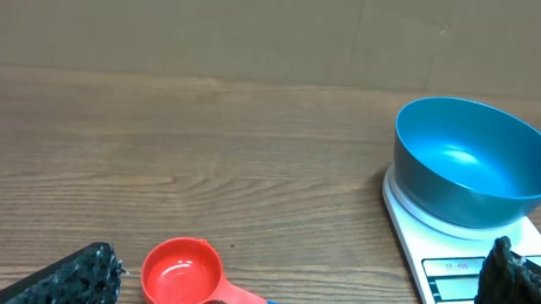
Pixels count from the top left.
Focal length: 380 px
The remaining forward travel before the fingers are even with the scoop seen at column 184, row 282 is 6.4 inches.
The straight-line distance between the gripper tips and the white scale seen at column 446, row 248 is 12.4 inches.
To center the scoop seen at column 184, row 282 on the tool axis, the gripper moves 4.0 inches left and 7.3 inches down.
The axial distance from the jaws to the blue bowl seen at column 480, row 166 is 12.3 inches.
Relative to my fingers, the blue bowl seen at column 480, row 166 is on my right.
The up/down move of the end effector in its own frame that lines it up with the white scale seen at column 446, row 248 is 7.5 inches down.
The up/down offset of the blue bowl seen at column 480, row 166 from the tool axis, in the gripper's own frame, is 6.4 inches down.
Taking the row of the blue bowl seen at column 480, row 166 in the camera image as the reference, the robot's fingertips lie below it.
